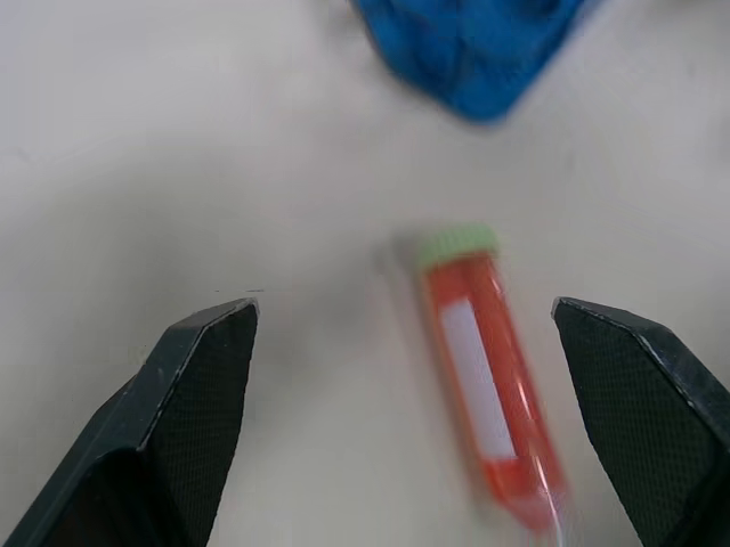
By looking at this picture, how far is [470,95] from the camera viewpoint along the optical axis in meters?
0.216

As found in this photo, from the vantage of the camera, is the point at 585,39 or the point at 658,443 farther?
the point at 585,39

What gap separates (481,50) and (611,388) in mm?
150

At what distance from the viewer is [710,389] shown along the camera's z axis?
62 mm

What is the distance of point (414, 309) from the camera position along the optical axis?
0.186 m

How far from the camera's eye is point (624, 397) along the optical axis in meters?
0.075

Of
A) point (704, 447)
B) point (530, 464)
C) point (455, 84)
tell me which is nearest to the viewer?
point (704, 447)

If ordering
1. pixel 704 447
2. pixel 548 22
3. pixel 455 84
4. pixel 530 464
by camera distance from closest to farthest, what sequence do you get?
pixel 704 447, pixel 530 464, pixel 548 22, pixel 455 84

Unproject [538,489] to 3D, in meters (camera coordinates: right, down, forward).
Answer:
(0.059, 0.074, 0.152)

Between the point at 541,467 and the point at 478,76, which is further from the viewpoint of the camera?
the point at 478,76

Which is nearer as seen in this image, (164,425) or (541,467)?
(164,425)

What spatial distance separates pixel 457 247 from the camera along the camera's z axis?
0.596ft

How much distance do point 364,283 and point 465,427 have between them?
70 mm

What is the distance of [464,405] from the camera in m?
0.169

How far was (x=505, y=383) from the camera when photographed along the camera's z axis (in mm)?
156

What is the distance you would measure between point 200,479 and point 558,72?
23.9 cm

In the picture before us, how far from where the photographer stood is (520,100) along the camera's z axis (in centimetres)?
21.9

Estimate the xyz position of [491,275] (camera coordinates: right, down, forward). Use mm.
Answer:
(48, 0, 172)

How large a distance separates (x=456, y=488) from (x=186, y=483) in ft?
0.413

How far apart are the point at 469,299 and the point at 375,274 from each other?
0.137ft

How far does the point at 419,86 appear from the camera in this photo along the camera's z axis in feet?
0.721

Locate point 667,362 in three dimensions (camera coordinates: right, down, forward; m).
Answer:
(0.045, 0.013, 0.066)

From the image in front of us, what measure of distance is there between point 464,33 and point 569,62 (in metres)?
0.078
